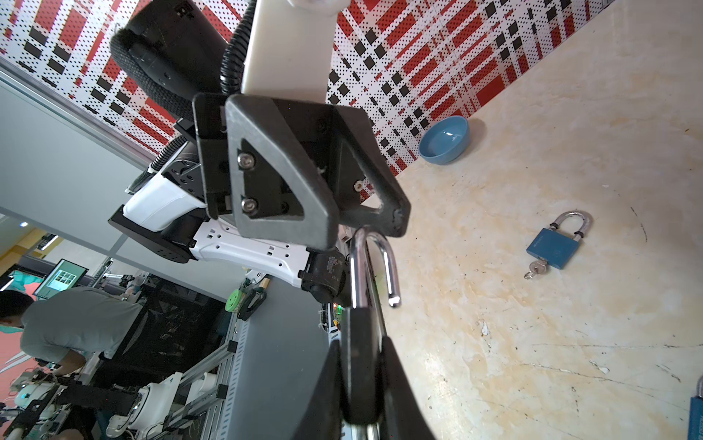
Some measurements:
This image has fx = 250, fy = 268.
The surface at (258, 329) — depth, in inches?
28.2 inches
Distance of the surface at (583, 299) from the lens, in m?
0.293 meters
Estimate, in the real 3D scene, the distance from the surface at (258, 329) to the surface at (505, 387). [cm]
63.6 centimeters
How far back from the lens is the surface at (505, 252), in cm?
38.0 centimeters
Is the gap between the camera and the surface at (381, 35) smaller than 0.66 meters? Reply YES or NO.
YES
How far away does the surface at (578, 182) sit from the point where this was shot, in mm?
363 millimeters
